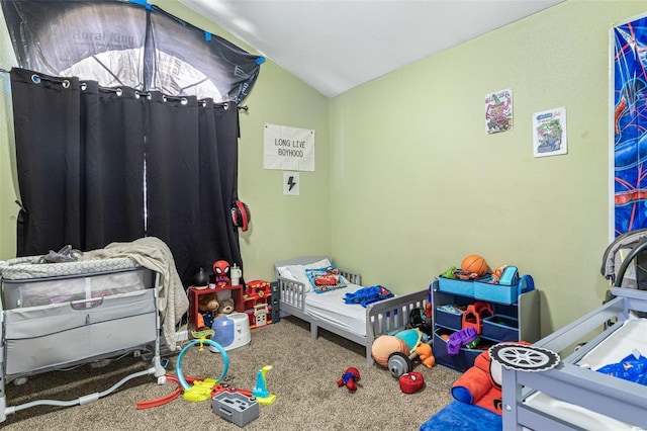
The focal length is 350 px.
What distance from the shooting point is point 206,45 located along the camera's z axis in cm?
342

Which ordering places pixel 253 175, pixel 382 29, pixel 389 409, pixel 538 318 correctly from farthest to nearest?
pixel 253 175, pixel 382 29, pixel 538 318, pixel 389 409

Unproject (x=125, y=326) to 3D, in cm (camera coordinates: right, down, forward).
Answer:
(-123, 69, 221)

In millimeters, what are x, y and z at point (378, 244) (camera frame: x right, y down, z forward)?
(570, 298, 3658)

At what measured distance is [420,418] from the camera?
195 cm

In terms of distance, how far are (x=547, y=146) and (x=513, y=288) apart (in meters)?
0.98

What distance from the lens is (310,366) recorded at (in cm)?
261

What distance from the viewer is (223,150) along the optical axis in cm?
345

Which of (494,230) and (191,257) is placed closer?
(494,230)

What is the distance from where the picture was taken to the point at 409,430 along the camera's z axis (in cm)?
185

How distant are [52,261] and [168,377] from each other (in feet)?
3.50

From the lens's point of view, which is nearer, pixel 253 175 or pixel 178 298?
pixel 178 298

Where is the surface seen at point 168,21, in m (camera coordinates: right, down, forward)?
(-1.40, -1.75, 3.20)

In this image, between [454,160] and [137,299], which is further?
[454,160]

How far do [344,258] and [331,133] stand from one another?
1.50m

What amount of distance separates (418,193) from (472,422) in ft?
7.22

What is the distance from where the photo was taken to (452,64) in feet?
9.54

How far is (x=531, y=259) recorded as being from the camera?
2.49 meters

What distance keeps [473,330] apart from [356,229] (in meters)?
1.77

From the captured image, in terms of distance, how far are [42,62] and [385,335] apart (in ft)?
10.8

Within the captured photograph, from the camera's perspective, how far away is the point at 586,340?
230 cm

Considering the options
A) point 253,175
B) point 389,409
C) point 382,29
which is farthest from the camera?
point 253,175

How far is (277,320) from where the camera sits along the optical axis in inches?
144
